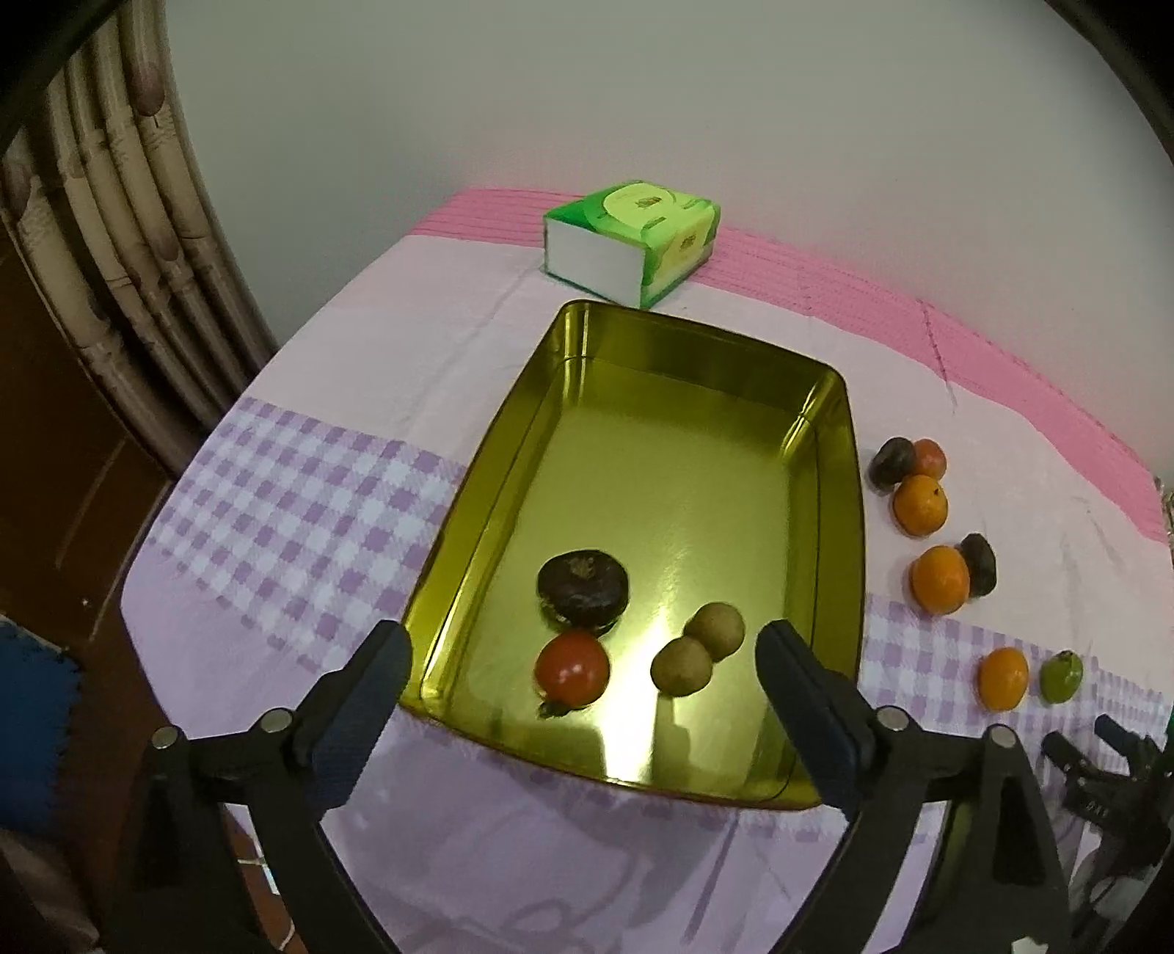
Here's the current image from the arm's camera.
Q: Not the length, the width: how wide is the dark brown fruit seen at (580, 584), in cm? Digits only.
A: 4.0
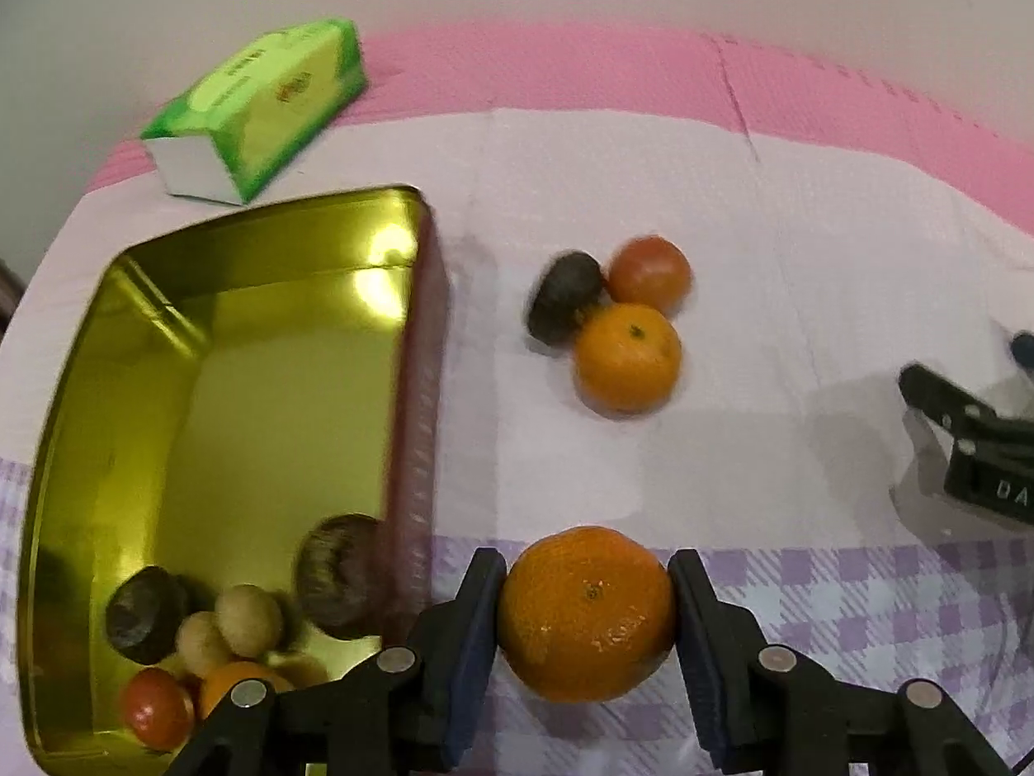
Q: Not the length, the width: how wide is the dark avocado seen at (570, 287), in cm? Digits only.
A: 2.1
